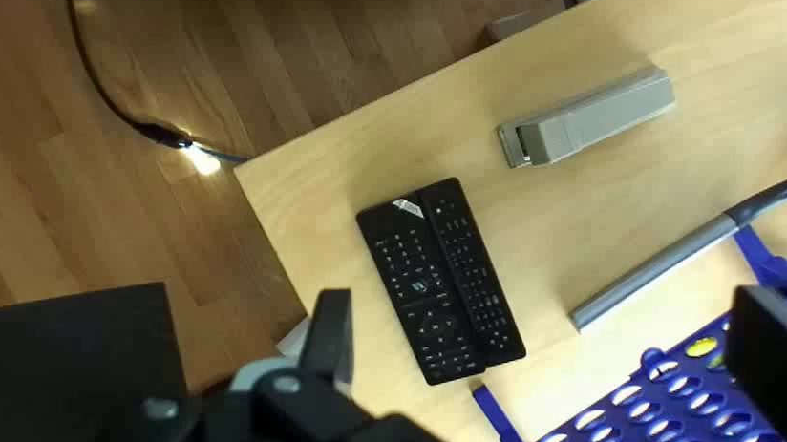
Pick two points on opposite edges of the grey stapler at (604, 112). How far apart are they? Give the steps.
Actual size ≈ 13.4 cm
Edges: (505, 152), (671, 87)
Apparent size = √((671 − 505)² + (152 − 87)²) = 178 px
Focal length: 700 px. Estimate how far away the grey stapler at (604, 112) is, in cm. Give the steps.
Distance = focal length × actual size ÷ apparent size = 700 × 13.4 ÷ 178 = 52.7 cm
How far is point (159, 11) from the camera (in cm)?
121.5
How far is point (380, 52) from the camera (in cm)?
127.0
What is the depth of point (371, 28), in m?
1.26
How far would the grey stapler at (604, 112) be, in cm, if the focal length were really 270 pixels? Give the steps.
Distance = focal length × actual size ÷ apparent size = 270 × 13.4 ÷ 178 = 20.3 cm
